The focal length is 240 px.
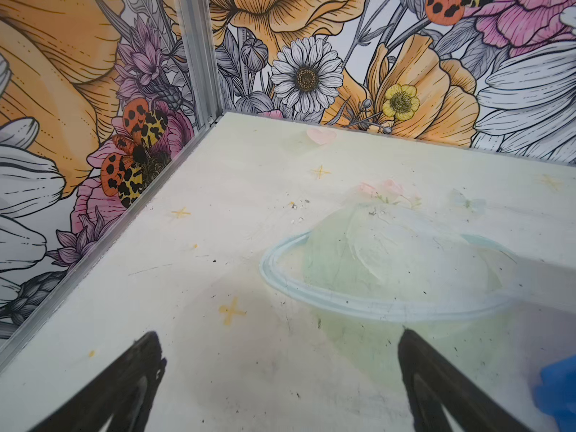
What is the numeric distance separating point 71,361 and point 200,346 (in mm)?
98

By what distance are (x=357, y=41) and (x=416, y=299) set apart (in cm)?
35.7

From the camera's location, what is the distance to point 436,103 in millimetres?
406

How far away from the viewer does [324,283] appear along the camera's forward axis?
0.789ft

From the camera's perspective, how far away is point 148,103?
350mm

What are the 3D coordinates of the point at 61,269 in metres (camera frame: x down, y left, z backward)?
(0.058, 0.262, -0.275)

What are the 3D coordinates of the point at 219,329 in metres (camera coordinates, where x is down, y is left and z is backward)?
(0.090, 0.059, -0.209)

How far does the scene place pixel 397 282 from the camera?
24.4cm

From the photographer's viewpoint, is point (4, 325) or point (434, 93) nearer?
point (4, 325)

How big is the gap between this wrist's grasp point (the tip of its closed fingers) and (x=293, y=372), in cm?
11.6

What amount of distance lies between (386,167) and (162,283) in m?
0.325

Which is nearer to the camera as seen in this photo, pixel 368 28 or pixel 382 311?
pixel 382 311

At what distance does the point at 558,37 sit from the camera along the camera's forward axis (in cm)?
31.9

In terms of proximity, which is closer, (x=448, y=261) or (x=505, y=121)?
(x=448, y=261)

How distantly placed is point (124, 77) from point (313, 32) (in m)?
0.284

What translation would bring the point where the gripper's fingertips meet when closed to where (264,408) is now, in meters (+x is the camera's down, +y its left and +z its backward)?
(0.080, 0.014, -0.081)

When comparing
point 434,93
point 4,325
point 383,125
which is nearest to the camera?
point 4,325

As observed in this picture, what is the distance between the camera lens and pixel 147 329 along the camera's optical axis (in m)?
0.206

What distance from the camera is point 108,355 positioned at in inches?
7.58

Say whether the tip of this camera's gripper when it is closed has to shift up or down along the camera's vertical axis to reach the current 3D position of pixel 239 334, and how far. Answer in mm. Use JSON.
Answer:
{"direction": "down", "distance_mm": 45}

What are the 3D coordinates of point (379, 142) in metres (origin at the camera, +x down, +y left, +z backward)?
(-0.115, -0.153, -0.407)

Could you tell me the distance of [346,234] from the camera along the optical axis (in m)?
0.280

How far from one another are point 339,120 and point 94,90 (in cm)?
38.0

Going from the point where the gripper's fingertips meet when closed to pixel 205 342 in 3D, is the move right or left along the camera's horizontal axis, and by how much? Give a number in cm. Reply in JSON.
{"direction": "left", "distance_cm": 6.5}

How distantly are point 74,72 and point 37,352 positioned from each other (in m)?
0.249

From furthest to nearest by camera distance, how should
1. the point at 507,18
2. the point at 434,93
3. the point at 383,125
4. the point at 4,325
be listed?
1. the point at 383,125
2. the point at 434,93
3. the point at 507,18
4. the point at 4,325

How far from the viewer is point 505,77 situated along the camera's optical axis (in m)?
0.360
